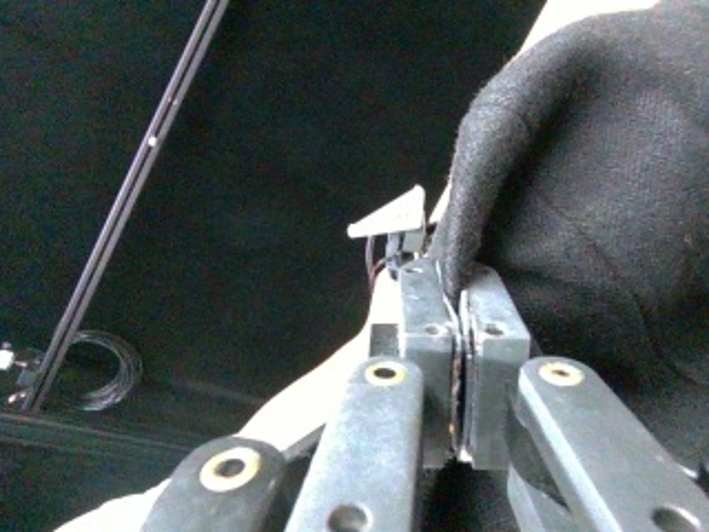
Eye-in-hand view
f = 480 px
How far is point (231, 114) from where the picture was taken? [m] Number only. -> 1.21
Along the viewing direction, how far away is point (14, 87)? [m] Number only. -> 1.07
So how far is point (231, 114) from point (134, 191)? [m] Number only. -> 0.29
